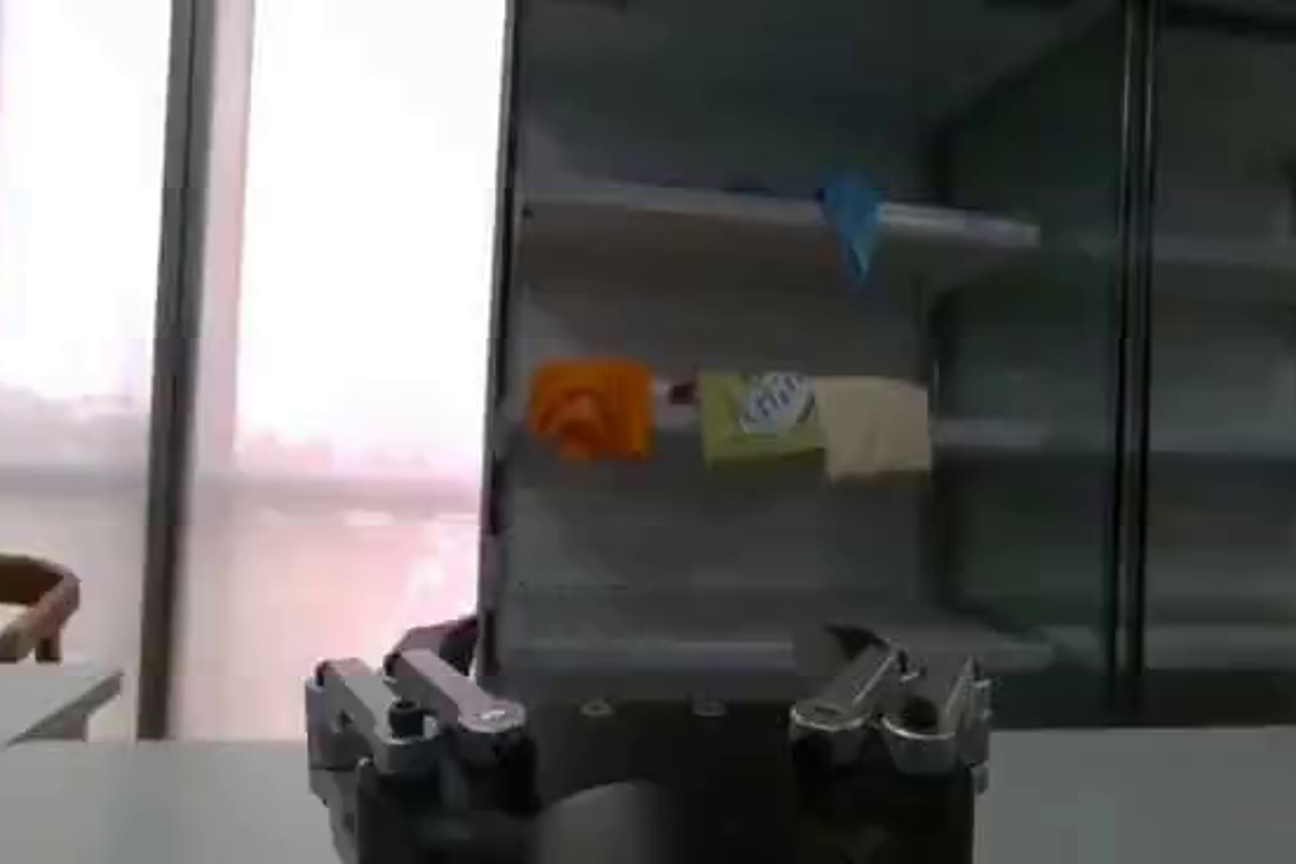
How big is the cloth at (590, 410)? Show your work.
Physical size ≈ 18.3 cm
Opposite edges: (529, 410), (651, 410)
Size in the image = 651 - 529 = 122 px
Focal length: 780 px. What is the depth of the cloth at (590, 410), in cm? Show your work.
Depth = focal length × physical size / size in the image = 780 × 18.3 / 122 = 117.0 cm
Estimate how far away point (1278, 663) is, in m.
1.37
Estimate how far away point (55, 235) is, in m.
1.66
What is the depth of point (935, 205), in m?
1.61
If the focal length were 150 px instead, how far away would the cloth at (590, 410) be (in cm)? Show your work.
Depth = focal length × physical size / size in the image = 150 × 18.3 / 122 = 22.5 cm
